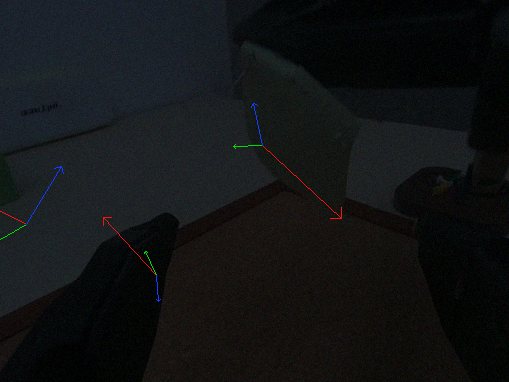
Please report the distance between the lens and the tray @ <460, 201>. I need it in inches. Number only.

11.0

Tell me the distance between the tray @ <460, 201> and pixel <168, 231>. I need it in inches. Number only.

10.2

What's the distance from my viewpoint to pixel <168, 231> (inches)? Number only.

3.9

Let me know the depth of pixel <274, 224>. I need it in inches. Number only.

10.7

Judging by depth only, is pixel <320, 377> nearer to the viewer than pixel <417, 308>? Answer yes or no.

yes

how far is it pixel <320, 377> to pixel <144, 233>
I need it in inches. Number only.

4.5

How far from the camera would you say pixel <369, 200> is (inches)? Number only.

12.4

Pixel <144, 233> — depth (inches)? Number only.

3.3

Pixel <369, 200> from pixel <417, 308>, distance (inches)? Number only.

5.6

